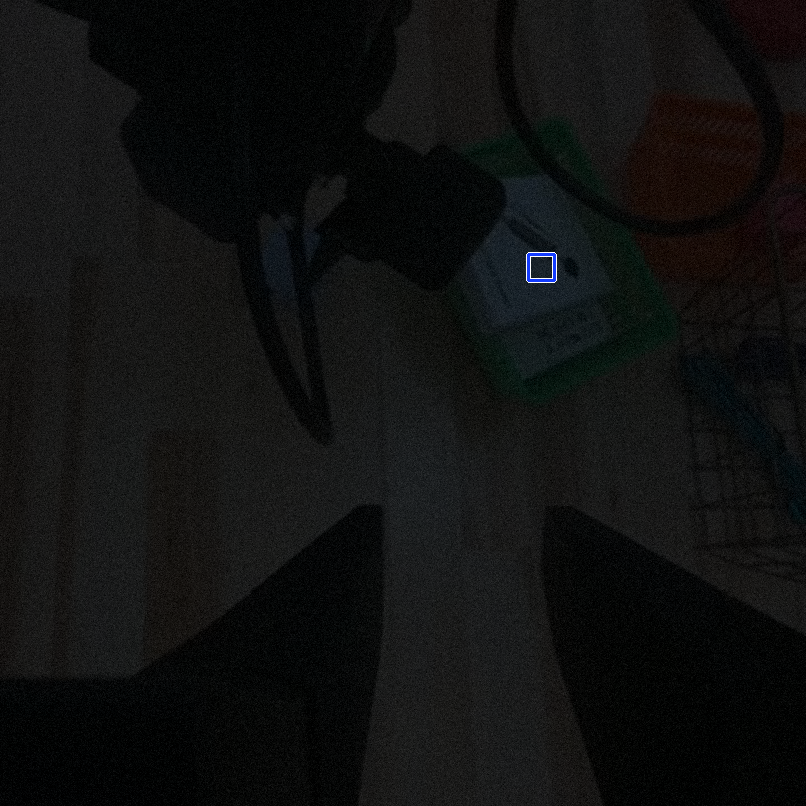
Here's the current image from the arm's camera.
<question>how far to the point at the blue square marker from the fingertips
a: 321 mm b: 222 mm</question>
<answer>a: 321 mm</answer>
